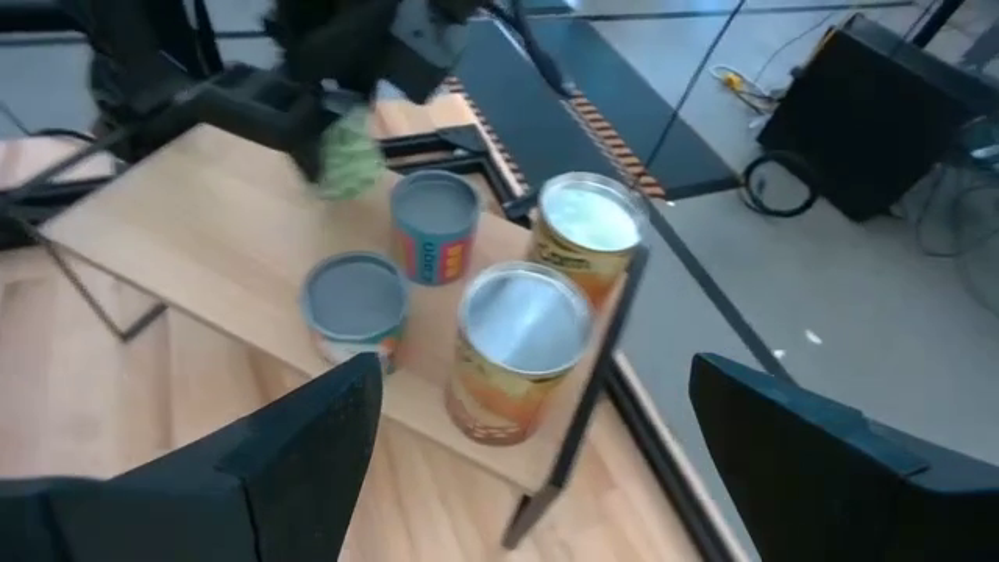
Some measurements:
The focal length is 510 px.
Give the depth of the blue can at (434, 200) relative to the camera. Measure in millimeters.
363 mm
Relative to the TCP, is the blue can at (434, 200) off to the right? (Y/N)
N
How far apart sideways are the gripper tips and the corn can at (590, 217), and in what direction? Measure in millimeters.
48 mm to the right
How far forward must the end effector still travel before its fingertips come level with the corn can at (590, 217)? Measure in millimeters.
213 mm
